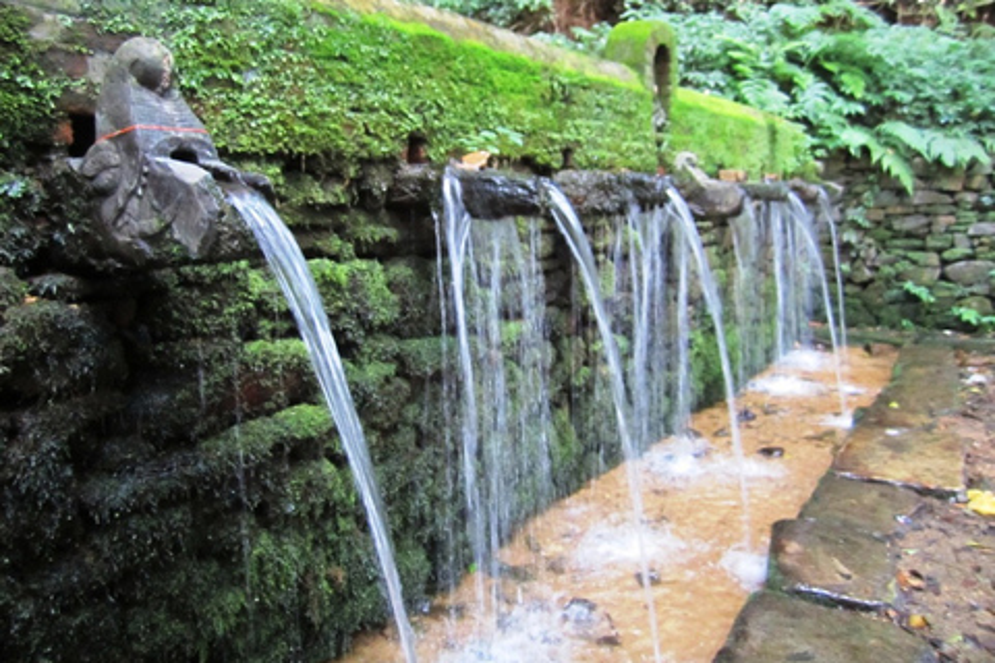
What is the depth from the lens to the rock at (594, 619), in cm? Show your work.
Edges: (560, 615), (618, 634)
True size across the line of sight ≈ 24.2 cm
Size in pixels = √((618 - 560)² + (634 - 615)²) = 61 px
Focal length ≈ 710 px
Depth = focal length · true size / size in pixels = 710 · 24.2 / 61 = 281.7 cm
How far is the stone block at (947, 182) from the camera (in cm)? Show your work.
Edges: (933, 181), (964, 181)
True size across the line of sight ≈ 37.5 cm
Size in pixels = 964 - 933 = 31 px
Depth = focal length · true size / size in pixels = 710 · 37.5 / 31 = 858.9 cm
